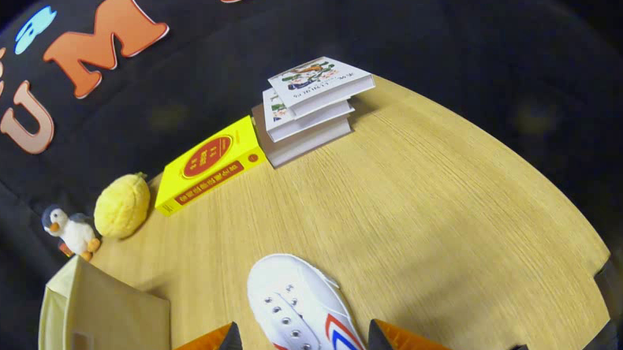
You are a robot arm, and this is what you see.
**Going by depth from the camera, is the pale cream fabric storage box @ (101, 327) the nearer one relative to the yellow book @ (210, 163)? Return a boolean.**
True

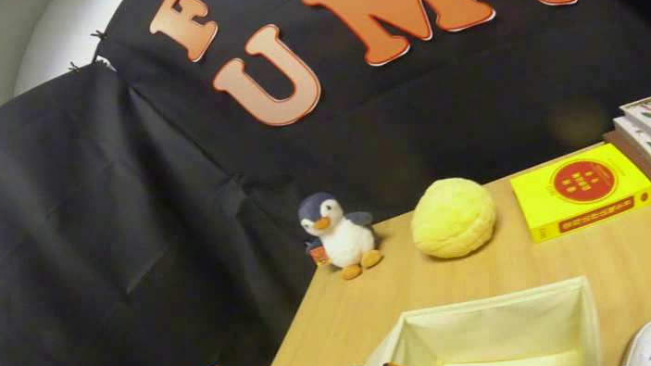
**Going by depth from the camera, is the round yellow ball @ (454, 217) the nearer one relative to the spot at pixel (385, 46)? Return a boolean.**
True

